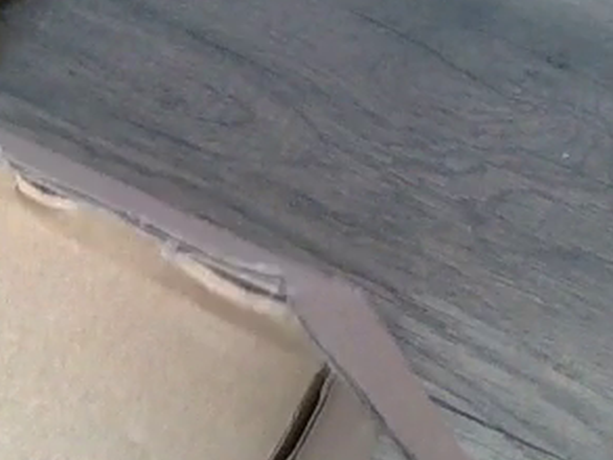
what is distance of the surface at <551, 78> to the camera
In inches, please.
14.1 inches
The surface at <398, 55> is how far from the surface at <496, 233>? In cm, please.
9.2 centimetres
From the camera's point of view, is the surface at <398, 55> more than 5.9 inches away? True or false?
true
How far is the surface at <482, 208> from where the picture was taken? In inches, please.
13.4 inches
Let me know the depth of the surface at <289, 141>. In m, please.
0.357 metres
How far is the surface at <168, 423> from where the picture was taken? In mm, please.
142 millimetres
